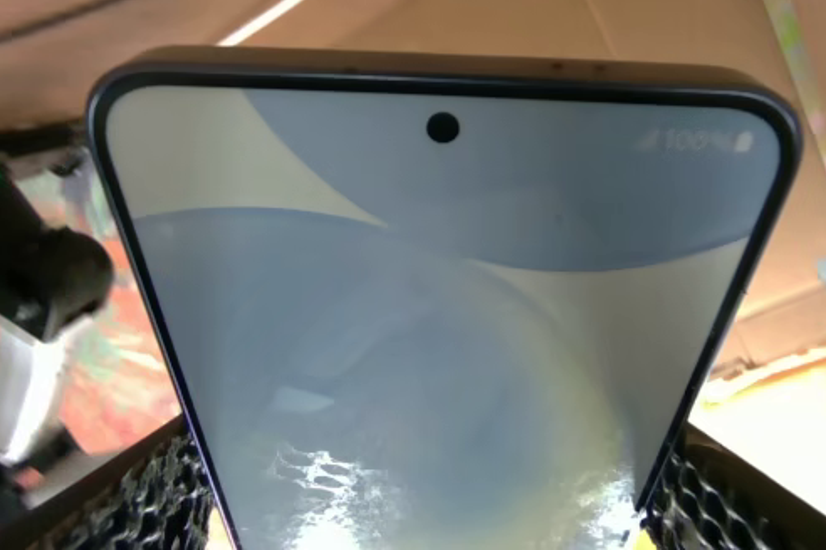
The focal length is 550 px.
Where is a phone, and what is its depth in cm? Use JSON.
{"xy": [447, 237], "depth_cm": 6.4}
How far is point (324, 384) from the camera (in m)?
0.077
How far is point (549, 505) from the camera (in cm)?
9.2
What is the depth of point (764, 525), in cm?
6.3
